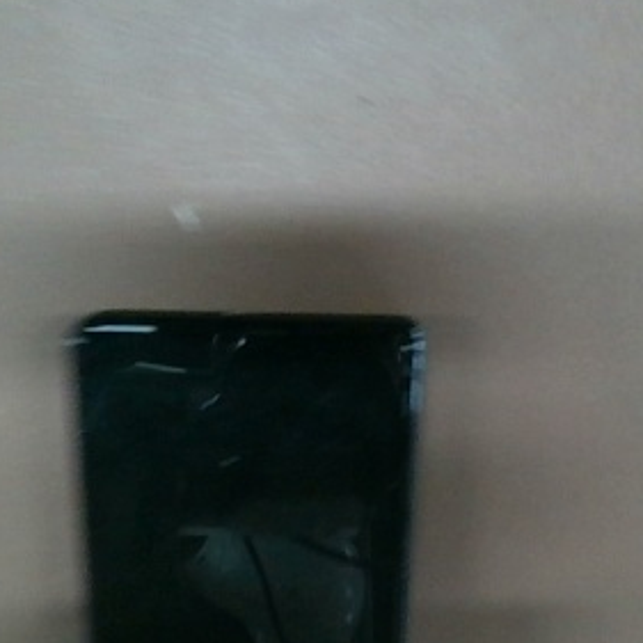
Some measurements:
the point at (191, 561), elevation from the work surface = 21 millimetres
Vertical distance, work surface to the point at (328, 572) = 22 millimetres
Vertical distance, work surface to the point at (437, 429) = 0 millimetres
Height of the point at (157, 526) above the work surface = 20 millimetres
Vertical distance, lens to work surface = 183 millimetres
